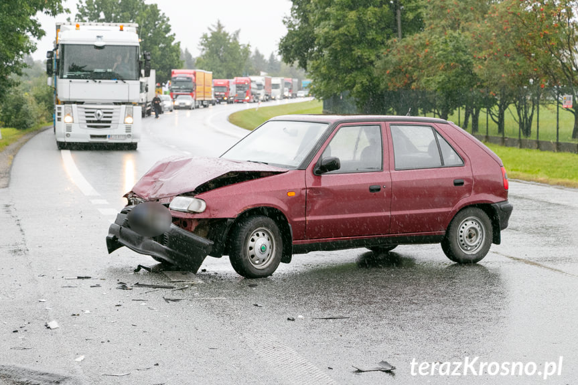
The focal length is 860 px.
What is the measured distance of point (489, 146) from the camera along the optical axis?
108 feet

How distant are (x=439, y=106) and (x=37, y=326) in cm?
3405

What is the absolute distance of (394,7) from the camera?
49.0m

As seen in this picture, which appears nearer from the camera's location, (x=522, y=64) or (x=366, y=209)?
(x=366, y=209)

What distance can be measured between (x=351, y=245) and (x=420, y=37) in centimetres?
3601

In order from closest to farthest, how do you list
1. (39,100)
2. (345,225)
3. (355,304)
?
1. (355,304)
2. (345,225)
3. (39,100)

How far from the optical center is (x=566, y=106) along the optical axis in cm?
2803

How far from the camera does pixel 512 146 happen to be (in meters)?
32.1

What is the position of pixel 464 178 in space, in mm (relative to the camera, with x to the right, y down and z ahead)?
(1846, -148, 9055)

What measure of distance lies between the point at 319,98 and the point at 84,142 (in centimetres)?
2907

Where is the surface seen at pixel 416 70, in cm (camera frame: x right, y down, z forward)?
(633, -606, 4281)

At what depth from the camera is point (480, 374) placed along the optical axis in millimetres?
5234

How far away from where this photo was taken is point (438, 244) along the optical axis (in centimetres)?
1058

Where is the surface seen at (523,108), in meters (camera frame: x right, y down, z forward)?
(8.55, -3.08, 31.41)

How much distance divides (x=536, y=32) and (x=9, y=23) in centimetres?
1799

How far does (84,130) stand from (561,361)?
2215cm

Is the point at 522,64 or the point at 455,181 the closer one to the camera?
the point at 455,181

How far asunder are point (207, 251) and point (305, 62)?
181ft

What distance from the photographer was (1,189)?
15.7 metres

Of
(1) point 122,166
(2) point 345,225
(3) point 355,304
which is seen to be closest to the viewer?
(3) point 355,304

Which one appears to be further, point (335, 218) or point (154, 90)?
point (154, 90)

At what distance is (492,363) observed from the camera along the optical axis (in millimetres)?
5445

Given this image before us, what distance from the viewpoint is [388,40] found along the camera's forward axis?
46250 millimetres
